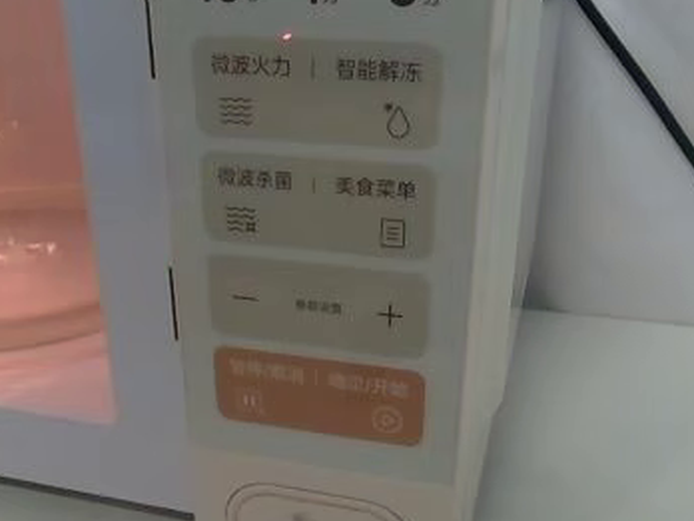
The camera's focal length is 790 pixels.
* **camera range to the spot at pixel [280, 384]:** 0.212 m.
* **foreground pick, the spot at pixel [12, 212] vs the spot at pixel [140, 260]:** The spot at pixel [140, 260].
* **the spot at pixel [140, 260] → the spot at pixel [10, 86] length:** 0.376 m.
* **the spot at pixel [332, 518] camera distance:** 0.222 m.
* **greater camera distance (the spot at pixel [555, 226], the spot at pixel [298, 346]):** The spot at pixel [555, 226].
